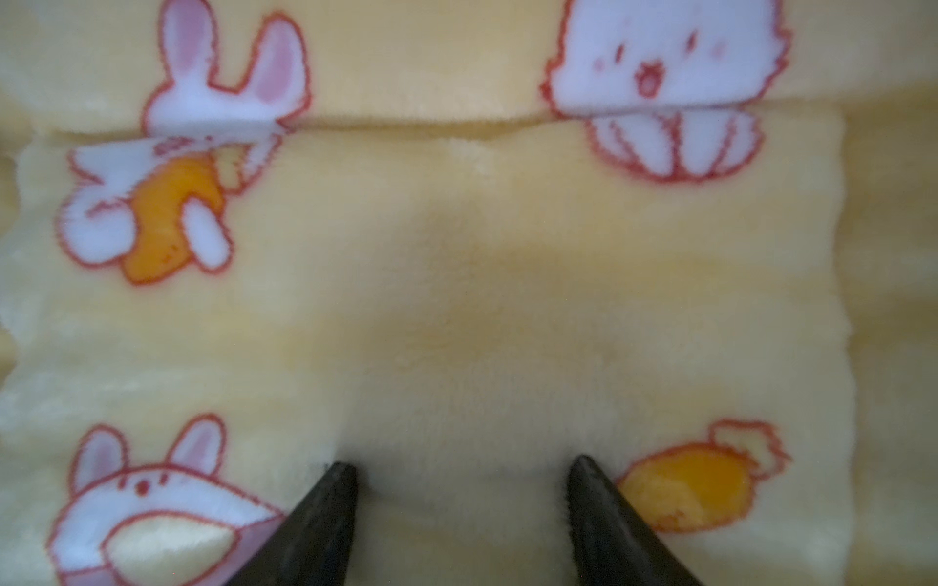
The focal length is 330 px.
- the yellow blanket at (458, 253) depth from viewpoint: 95 mm
- tool-frame up/down offset to the yellow blanket at (458, 253): up 54 mm
